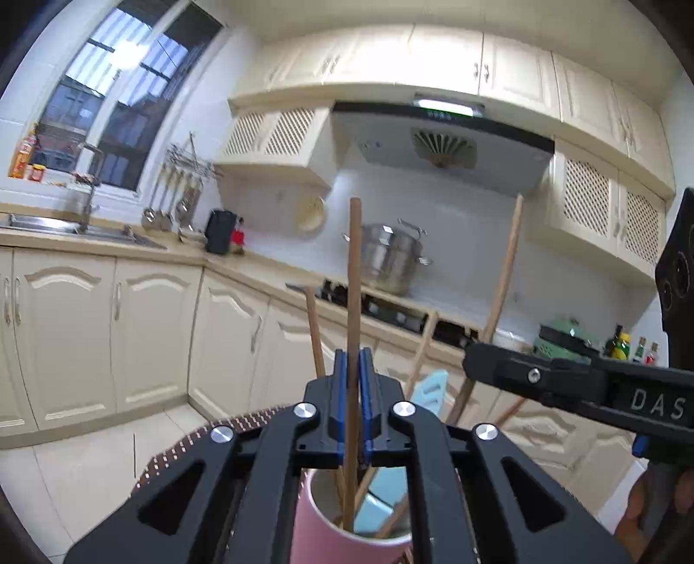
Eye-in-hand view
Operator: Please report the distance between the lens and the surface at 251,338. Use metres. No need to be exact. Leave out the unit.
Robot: 0.93
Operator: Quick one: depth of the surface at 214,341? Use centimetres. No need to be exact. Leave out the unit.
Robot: 101
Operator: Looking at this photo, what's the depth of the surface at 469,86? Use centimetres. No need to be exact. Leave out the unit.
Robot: 77
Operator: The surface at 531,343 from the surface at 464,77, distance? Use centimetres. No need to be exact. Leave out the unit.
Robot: 124
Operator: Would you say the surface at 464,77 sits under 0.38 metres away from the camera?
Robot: No
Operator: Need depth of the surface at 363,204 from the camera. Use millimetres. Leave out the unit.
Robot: 1388
